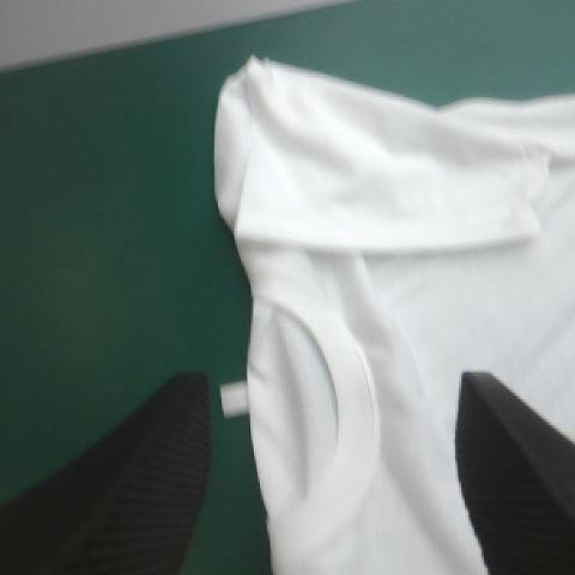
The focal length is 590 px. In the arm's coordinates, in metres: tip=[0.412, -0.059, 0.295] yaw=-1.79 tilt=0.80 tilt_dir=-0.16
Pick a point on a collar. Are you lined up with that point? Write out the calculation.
Collar: pixel (342, 445)
Spot straight below the gripper: (363, 487)
Offset right in the image ≈ -0.010 m
Offset up in the image ≈ 0.021 m
Image right, in the arm's axes = (cos(yaw), sin(yaw)) = (cos(-1.79), sin(-1.79)) = (-0.217, -0.976)
Image up, in the arm's axes = (-sin(yaw), cos(yaw)) = (0.976, -0.217)
Move = offset right × image right + offset up × image up = -0.010 × (-0.217, -0.976) + 0.021 × (0.976, -0.217) = (0.023, 0.005) m
Goal = tip + move = (0.412, -0.059) + (0.023, 0.005) = (0.435, -0.054) m
Length of the move = √(0.023² + 0.005²) = 0.024 m
Lined up (within 0.02 m)? 0.024 ≥ 0.02, so no
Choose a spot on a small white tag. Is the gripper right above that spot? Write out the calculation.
Small white tag: pixel (234, 399)
Spot straight below the gripper: (363, 487)
Offset right in the image ≈ -0.071 m
Offset up in the image ≈ 0.049 m
Image right, in the arm's axes = (cos(yaw), sin(yaw)) = (cos(-1.79), sin(-1.79)) = (-0.217, -0.976)
Image up, in the arm's axes = (-sin(yaw), cos(yaw)) = (0.976, -0.217)
Move = offset right × image right + offset up × image up = -0.071 × (-0.217, -0.976) + 0.049 × (0.976, -0.217) = (0.063, 0.059) m
Goal = tip + move = (0.412, -0.059) + (0.063, 0.059) = (0.475, 0.000) m
Length of the move = √(0.063² + 0.059²) = 0.086 m
Lined up (within 0.02 m)? 0.086 ≥ 0.02, so no
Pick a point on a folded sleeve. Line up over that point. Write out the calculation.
Folded sleeve: pixel (371, 168)
Spot straight below the gripper: (363, 487)
Offset right in the image ≈ 0.015 m
Offset up in the image ≈ 0.187 m
Image right, in the arm's axes = (cos(yaw), sin(yaw)) = (cos(-1.79), sin(-1.79)) = (-0.217, -0.976)
Image up, in the arm's axes = (-sin(yaw), cos(yaw)) = (0.976, -0.217)
Move = offset right × image right + offset up × image up = 0.015 × (-0.217, -0.976) + 0.187 × (0.976, -0.217) = (0.179, -0.055) m
Goal = tip + move = (0.412, -0.059) + (0.179, -0.055) = (0.591, -0.114) m
Length of the move = √(0.179² + (-0.055)²) = 0.187 m
Lined up before the move (within 0.02 m)? 0.187 ≥ 0.02, so no
